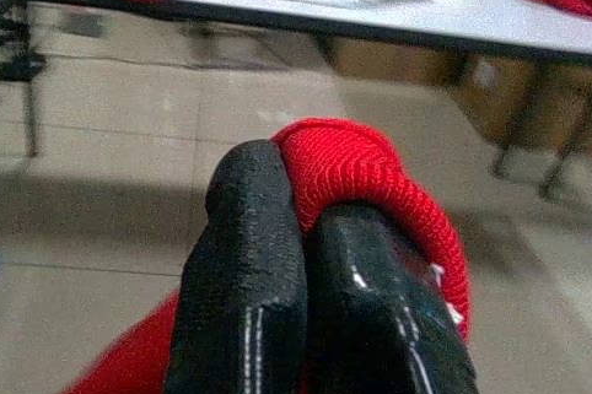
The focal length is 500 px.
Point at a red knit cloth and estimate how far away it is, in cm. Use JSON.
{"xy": [339, 161], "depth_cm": 7.2}
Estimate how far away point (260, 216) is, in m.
0.063
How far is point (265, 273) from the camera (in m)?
0.056
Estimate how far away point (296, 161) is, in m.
0.077
